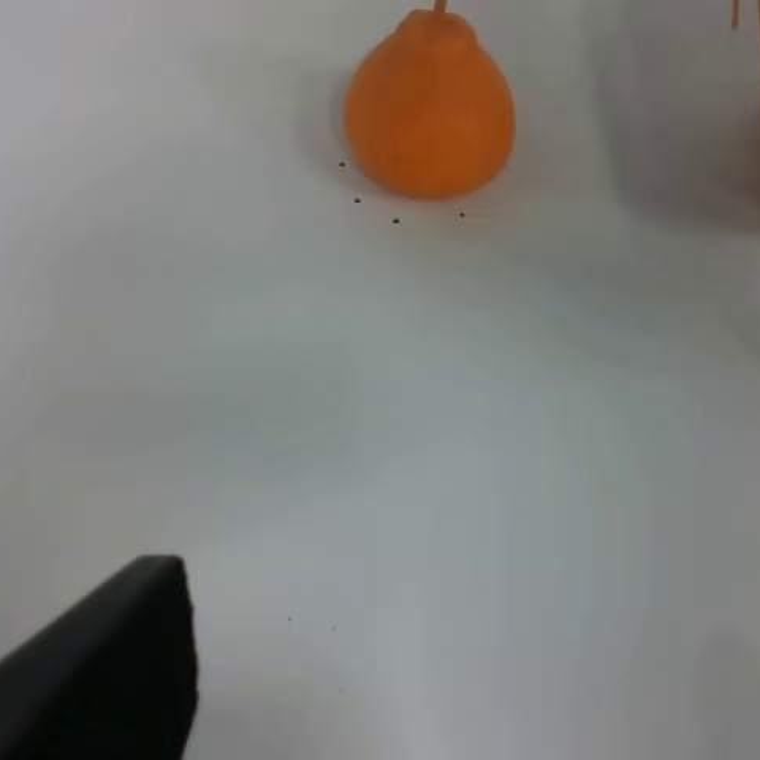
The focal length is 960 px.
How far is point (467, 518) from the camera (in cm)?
39.5
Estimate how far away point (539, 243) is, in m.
0.48
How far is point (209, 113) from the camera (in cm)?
52.4
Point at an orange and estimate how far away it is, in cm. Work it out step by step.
Pixel: (429, 111)
Opposite edges: (380, 45), (477, 187)
Size in the image = sqrt((477 - 380)^2 + (187 - 45)^2) = 172 px
Actual size: about 8.0 cm
Depth = focal length * actual size / size in the image = 960 * 8.0 / 172 = 44.7 cm
